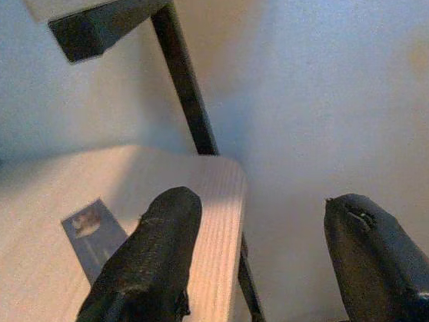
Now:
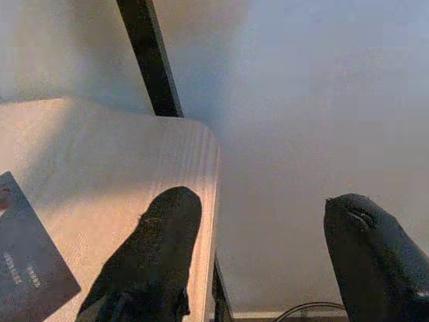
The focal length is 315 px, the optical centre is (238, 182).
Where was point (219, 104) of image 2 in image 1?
[246, 144]
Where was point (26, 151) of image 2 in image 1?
[108, 184]
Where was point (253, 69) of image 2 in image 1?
[271, 116]
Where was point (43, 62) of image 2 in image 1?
[118, 120]
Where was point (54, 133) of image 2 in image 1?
[127, 171]
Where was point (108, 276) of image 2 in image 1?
on the gripper
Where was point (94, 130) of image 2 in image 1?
[155, 167]
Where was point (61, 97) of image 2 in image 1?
[129, 144]
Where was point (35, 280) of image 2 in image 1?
hidden
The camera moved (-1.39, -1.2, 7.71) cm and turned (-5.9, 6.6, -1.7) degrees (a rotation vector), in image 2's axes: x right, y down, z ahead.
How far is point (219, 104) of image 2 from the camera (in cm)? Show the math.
In image 1: (246, 144)
Lens distortion: small
With the camera's turn undone = (246, 144) rotated by (5.9, -6.6, 1.7) degrees = (211, 110)
Disparity in x = 211 - 219 = -8 px, too small to triangulate
Depth by eye ≈ 31.4 cm
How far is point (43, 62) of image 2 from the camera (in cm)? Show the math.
In image 1: (118, 120)
Lens distortion: small
With the camera's turn undone = (118, 120) rotated by (5.9, -6.6, 1.7) degrees = (73, 77)
Disparity in x = 73 - 43 = 30 px
Pixels from centre = 73 - 238 = -165 px
Depth = (focal length · move right - pixels from centre · move ahead) / disparity = (315 · (-1.39) - (-165) · 7.71) / 30 = (-437.85 - (-1272.15)) / 30 = 834.3 / 30 = 27.8 cm
